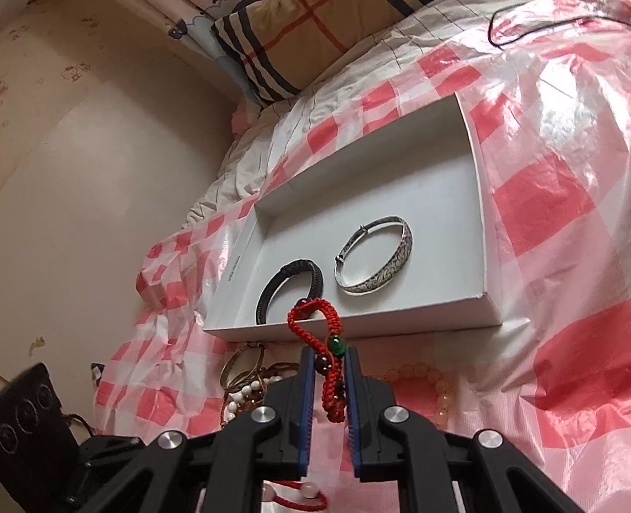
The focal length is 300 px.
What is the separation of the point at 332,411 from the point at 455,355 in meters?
0.072

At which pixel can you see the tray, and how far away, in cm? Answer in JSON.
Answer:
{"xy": [475, 151], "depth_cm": 16.1}

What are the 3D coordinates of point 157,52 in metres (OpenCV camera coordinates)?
(-0.690, -0.901, 0.953)

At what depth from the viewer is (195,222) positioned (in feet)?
2.429

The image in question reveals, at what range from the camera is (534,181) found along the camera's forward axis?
0.465 feet

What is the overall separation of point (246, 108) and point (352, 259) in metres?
0.906

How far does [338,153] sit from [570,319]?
0.251 m

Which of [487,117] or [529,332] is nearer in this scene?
[529,332]

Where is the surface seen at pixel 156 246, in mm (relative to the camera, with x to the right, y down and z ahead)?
(-430, -35, 739)

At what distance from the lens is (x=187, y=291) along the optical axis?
0.506 meters

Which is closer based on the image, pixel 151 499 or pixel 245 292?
pixel 151 499

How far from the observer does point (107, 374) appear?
0.514m

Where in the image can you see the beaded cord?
[323, 343]

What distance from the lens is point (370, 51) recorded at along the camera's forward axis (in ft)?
2.012

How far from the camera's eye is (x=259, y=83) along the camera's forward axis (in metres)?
0.857

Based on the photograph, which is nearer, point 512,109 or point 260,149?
point 512,109

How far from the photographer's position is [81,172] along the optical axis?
700mm

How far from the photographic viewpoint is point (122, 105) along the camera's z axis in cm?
82.7

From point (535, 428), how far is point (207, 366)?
0.339 metres
